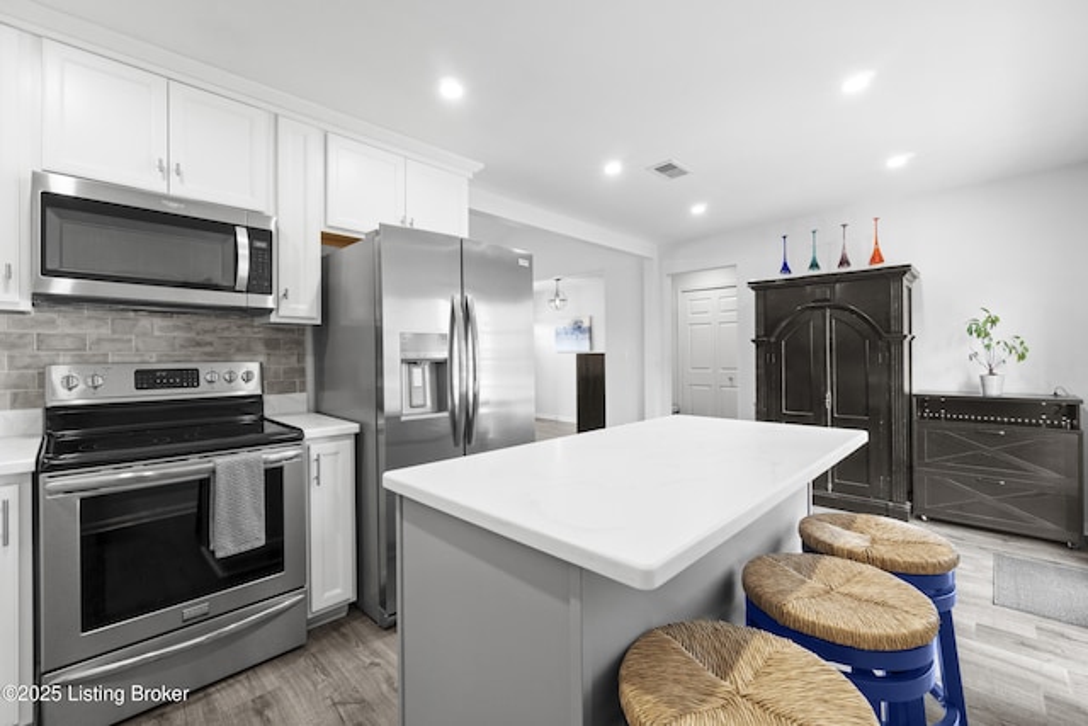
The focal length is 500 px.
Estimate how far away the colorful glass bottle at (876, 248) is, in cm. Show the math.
Endpoints: (877, 216), (876, 265)
Actual span ≈ 38.9 cm
Span in the image = sqrt((877 - 876)^2 + (265 - 216)^2) = 49 px
Distance from the camera = focal length * actual span / span in the image = 500 * 38.9 / 49 = 396.9 cm
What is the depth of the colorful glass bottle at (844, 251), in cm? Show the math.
Endpoints: (844, 222), (844, 269)
Actual span ≈ 38.5 cm
Span in the image = 269 - 222 = 47 px
Distance from the camera = focal length * actual span / span in the image = 500 * 38.5 / 47 = 409.6 cm
